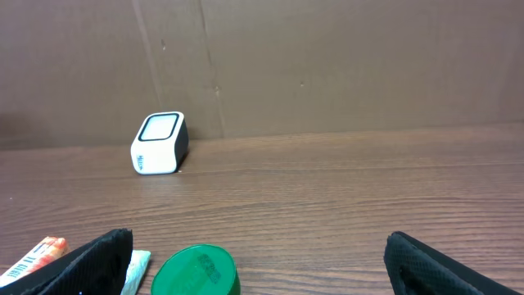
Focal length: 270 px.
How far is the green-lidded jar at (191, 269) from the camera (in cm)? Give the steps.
True size ≈ 6.2 cm
Edge pixels: (160, 269), (236, 269)
Size in pixels = 236 - 160 = 76 px
Depth = focal length × true size / size in pixels = 270 × 6.2 / 76 = 22.0 cm
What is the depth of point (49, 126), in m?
0.705
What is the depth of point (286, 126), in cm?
62.3
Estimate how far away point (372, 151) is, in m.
0.519
